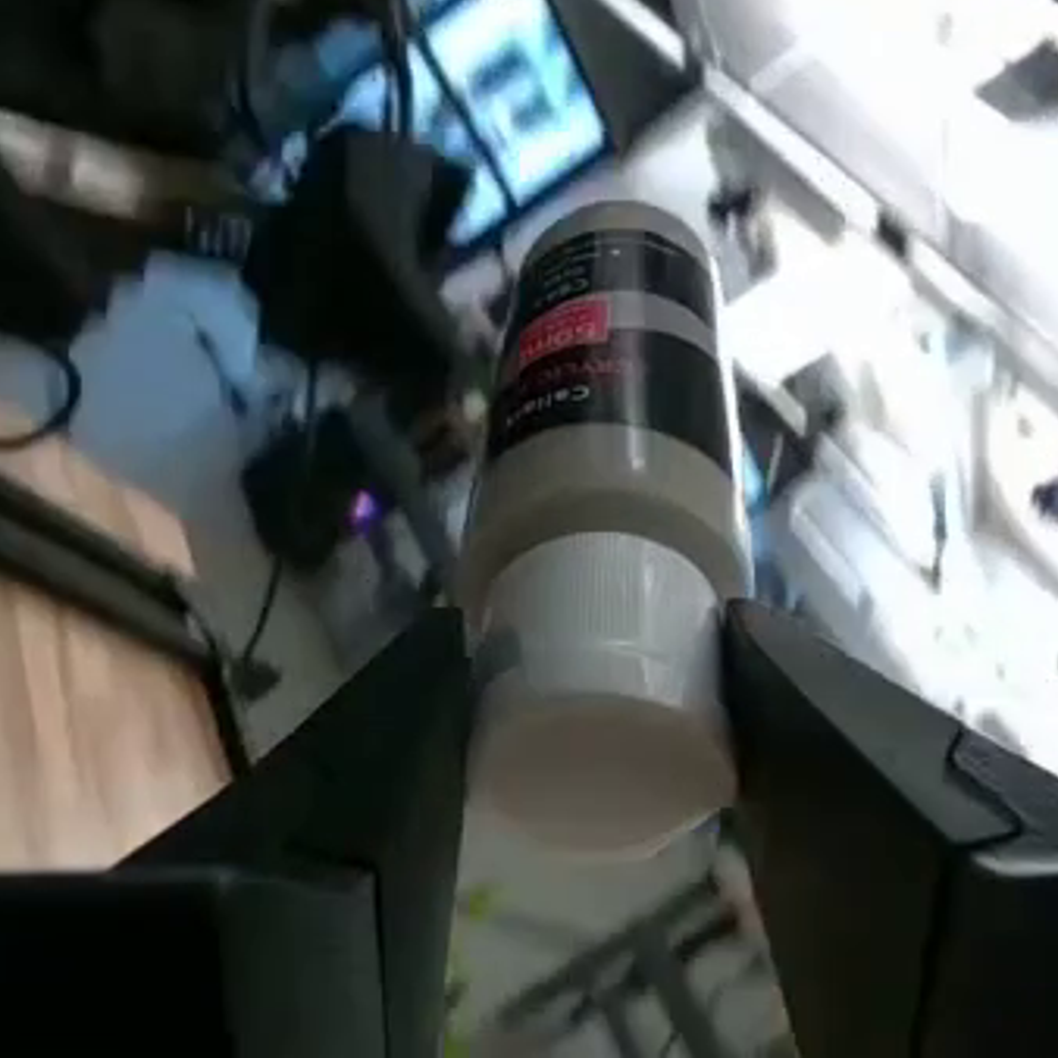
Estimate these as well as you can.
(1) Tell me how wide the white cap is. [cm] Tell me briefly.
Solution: The white cap: about 2.1 cm.
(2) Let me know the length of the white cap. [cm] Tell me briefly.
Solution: 3.2 cm.
